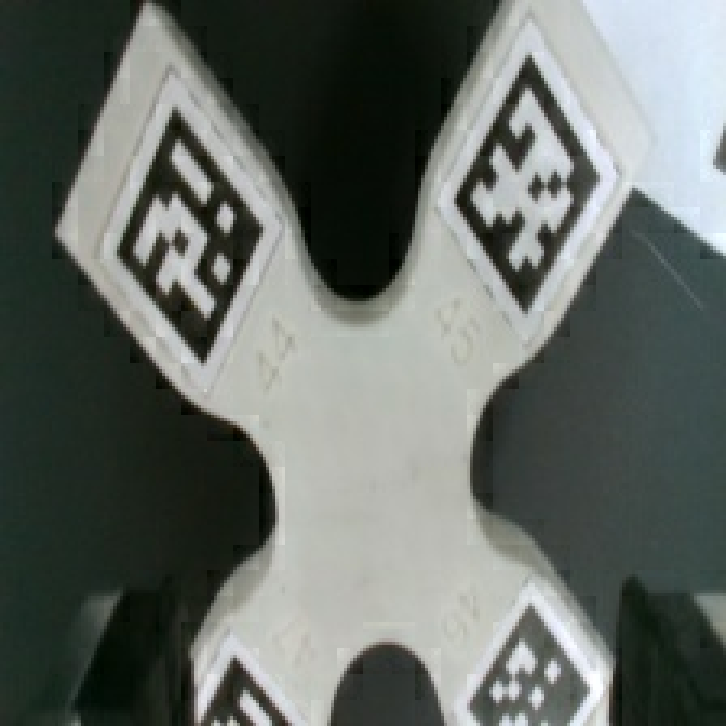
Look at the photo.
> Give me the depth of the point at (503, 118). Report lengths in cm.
9.1 centimetres.
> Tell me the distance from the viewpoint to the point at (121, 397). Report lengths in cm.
13.9 centimetres.
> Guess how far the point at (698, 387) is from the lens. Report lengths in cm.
14.4 centimetres.
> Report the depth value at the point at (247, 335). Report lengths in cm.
10.0 centimetres.
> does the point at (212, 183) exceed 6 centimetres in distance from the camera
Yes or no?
Yes.
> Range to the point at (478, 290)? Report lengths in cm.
9.6 centimetres.
